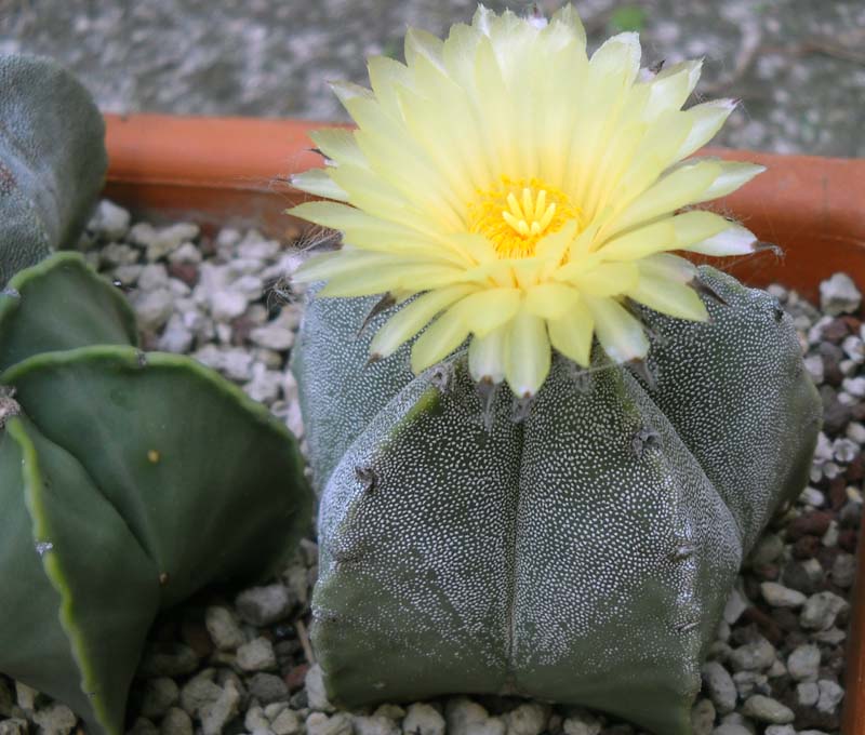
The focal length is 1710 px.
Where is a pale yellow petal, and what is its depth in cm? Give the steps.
Pixel: (391, 279)
Opposite edges: (319, 292), (462, 271)
Apparent size = √((462 - 319)² + (292 - 271)²) = 145 px
Real size ≈ 2.0 cm
Distance from the camera = focal length · real size / apparent size = 1710 · 2.0 / 145 = 23.6 cm
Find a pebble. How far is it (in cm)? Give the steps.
Pixel: (264, 604)
Opposite edges: (235, 606), (291, 600)
Apparent size = √((291 - 235)² + (606 - 600)²) = 56 px
Real size ≈ 1.1 cm
Distance from the camera = focal length · real size / apparent size = 1710 · 1.1 / 56 = 33.6 cm
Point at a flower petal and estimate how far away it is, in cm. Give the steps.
Pixel: (414, 318)
Opposite edges: (370, 350), (470, 285)
Apparent size = √((470 - 370)² + (350 - 285)²) = 119 px
Real size ≈ 1.7 cm
Distance from the camera = focal length · real size / apparent size = 1710 · 1.7 / 119 = 24.4 cm
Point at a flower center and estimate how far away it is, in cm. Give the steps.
Pixel: (519, 215)
Opposite edges: (469, 224), (576, 206)
Apparent size = √((576 - 469)² + (224 - 206)²) = 109 px
Real size ≈ 1.6 cm
Distance from the camera = focal length · real size / apparent size = 1710 · 1.6 / 109 = 25.1 cm
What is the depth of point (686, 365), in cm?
28.0
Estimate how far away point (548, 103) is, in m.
0.251
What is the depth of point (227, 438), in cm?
30.2
